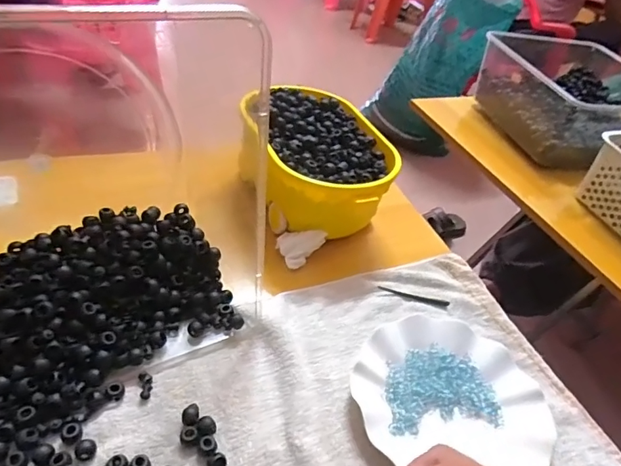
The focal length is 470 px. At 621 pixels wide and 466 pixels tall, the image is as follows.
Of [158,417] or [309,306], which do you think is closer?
[158,417]

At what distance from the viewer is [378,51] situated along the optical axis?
2.537m

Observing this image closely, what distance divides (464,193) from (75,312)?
1.476 m

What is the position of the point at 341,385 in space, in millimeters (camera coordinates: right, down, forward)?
(30, 146, 451)

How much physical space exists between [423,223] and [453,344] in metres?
0.224

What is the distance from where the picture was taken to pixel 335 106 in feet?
2.183

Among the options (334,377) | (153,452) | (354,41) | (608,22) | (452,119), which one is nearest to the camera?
(153,452)

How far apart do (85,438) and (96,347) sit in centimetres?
7.2

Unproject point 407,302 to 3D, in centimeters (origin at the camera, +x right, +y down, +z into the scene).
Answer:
(11.1, 8.0, 54.2)

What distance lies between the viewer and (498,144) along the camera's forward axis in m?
0.920

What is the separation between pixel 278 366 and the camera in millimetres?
453

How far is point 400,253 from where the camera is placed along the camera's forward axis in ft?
2.023

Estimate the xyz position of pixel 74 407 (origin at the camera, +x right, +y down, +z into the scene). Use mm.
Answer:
(-190, 141, 380)

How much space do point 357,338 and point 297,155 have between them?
0.226 metres

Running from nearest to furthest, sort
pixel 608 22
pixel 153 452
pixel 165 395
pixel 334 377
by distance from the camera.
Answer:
pixel 153 452 → pixel 165 395 → pixel 334 377 → pixel 608 22

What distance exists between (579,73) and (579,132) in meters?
0.228

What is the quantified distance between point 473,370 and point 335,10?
2594mm

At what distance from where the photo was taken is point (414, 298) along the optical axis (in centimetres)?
54.8

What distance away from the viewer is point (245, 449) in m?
0.391

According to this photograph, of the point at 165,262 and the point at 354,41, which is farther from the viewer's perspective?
the point at 354,41

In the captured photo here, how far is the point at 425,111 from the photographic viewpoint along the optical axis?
95.8 centimetres

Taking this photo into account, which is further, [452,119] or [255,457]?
[452,119]

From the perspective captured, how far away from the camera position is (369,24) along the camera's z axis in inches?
102.46
